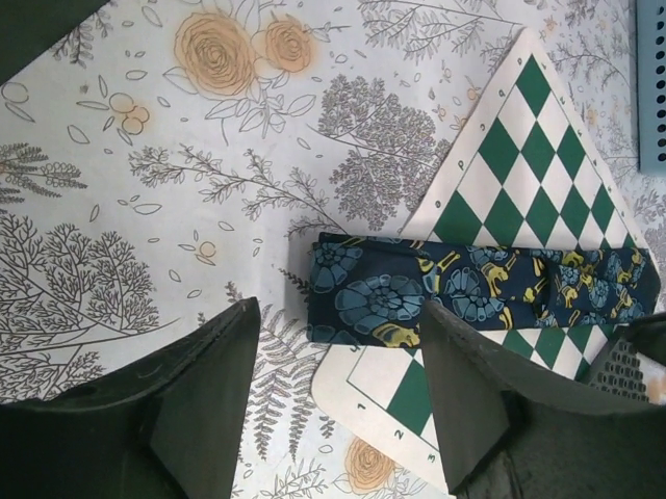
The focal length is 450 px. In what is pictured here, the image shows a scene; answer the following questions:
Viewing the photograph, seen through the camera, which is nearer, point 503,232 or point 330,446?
point 330,446

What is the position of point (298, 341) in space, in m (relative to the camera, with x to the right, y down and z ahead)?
(-0.018, 0.049, 0.238)

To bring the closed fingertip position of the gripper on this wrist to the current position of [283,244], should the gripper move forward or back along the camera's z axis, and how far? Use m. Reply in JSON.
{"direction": "forward", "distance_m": 0.084}

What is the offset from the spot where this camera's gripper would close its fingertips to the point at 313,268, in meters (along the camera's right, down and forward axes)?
(-0.011, -0.011, 0.072)

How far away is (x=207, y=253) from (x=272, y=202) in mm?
42

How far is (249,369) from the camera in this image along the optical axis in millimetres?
133

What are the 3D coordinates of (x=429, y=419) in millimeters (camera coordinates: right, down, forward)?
(63, 112, 290)

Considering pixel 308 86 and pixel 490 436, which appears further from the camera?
pixel 308 86

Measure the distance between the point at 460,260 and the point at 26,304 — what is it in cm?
23.1

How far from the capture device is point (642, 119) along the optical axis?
460 millimetres

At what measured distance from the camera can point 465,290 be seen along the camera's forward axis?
295 millimetres

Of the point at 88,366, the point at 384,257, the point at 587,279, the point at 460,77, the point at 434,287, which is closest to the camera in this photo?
the point at 88,366

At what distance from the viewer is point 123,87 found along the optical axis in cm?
19.1

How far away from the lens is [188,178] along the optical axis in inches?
8.14

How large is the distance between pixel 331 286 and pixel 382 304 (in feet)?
0.083

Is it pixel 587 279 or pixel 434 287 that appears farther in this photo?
pixel 587 279

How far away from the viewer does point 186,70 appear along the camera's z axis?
0.676 ft

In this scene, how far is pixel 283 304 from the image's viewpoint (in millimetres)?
233

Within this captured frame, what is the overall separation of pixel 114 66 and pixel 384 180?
0.152 m

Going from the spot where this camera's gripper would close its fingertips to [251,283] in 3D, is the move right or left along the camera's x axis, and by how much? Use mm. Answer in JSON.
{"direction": "left", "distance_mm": 42}

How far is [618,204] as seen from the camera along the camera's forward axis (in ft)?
1.441

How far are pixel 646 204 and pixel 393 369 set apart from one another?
39.1 centimetres

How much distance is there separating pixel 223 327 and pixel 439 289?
0.193m

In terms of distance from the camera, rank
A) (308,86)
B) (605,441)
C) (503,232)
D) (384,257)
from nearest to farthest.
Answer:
(605,441) < (384,257) < (308,86) < (503,232)

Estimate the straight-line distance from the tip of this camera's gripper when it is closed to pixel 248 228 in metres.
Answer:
0.091

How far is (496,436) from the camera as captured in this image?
7.3 centimetres

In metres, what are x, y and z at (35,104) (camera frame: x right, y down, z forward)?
(-0.114, -0.056, 0.174)
